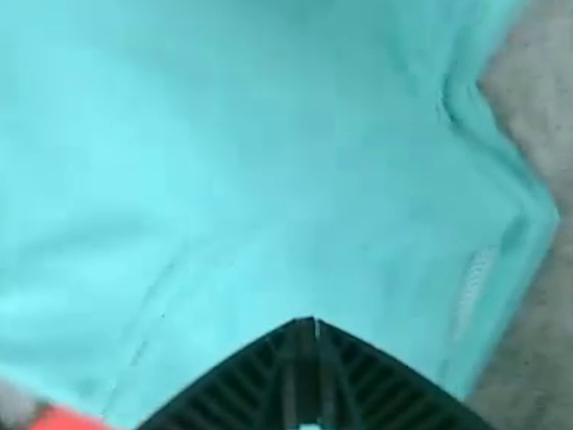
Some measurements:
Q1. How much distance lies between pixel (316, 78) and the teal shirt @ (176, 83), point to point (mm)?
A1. About 41 mm, straight-line.

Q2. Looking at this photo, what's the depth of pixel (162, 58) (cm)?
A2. It's about 20.4 cm away.

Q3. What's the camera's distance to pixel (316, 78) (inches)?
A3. Depth: 7.9 in.

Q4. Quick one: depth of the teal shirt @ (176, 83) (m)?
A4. Roughly 0.206 m from the viewpoint.

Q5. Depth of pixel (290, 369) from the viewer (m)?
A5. Maybe 0.118 m.

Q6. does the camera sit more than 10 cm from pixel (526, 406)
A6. Yes.

